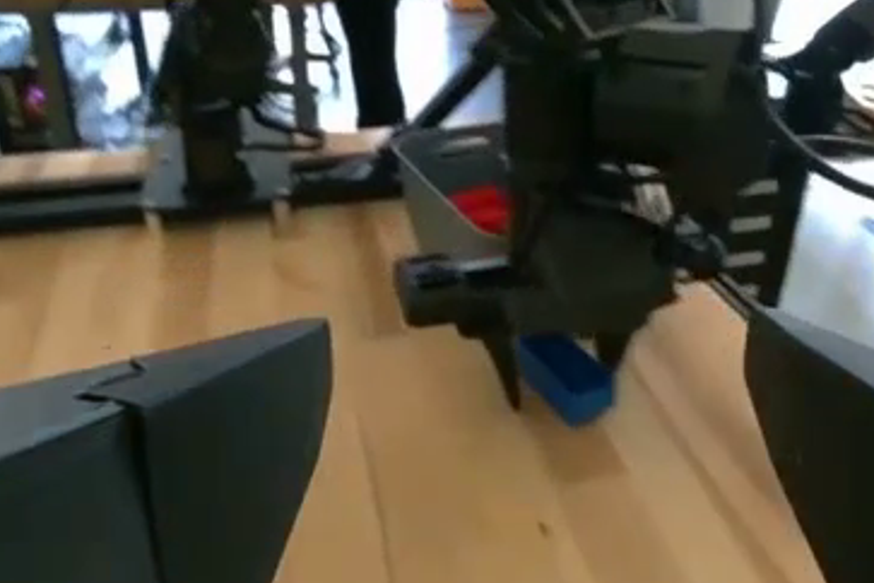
up-down alignment to the blue block near (567, 374), tool frame (inches; use signs: + is down): 7.4
